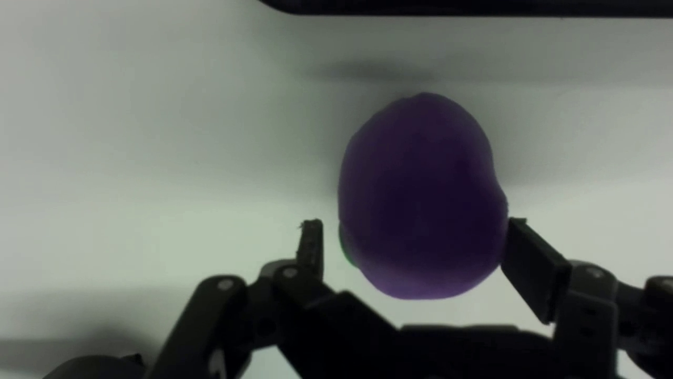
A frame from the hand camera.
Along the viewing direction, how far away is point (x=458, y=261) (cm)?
12.8cm
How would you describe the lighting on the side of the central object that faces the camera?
The side facing the camera is dimly lit and appears dark against the bright background.
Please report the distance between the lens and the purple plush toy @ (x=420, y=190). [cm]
12.5cm
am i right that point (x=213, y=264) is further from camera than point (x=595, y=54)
yes
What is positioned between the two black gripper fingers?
A rounded purple object
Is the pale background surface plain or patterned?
Plain
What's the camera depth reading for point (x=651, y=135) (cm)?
17.5cm
